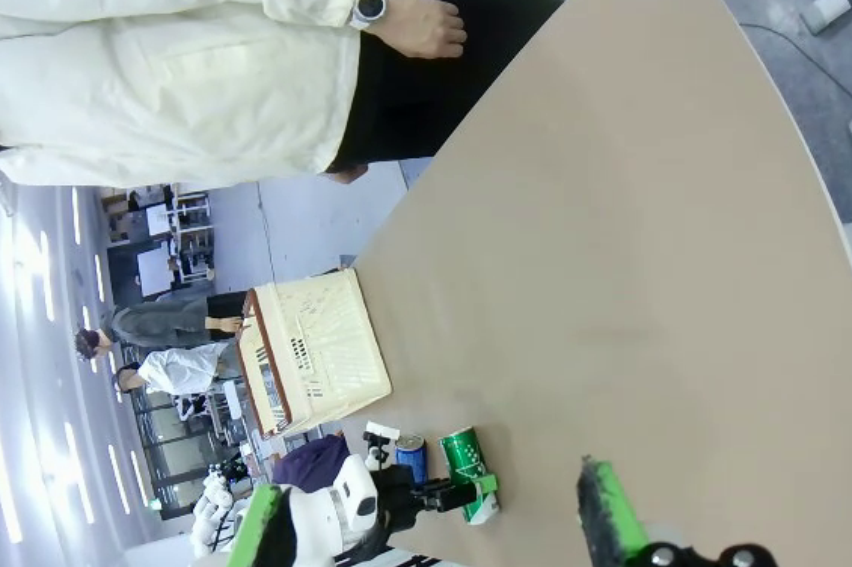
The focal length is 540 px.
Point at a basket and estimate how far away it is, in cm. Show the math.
Pixel: (315, 350)
Endpoints: (287, 282), (331, 420)
Size in the image = √((331 − 287)² + (420 − 282)²) = 145 px
True size ≈ 26.6 cm
Depth = focal length × true size / size in the image = 540 × 26.6 / 145 = 99.1 cm
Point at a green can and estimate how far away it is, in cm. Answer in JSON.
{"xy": [466, 454], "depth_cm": 74.9}
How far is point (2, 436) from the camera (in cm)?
293.2
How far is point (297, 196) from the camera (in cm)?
438.8
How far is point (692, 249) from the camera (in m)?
0.409
